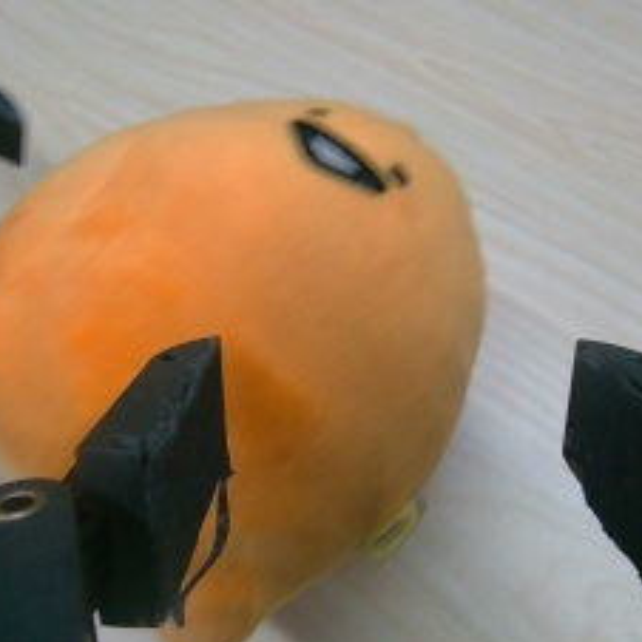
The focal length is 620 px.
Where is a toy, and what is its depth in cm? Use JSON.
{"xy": [211, 313], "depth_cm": 10.3}
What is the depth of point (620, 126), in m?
0.290
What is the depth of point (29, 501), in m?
0.065
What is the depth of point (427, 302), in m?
0.138
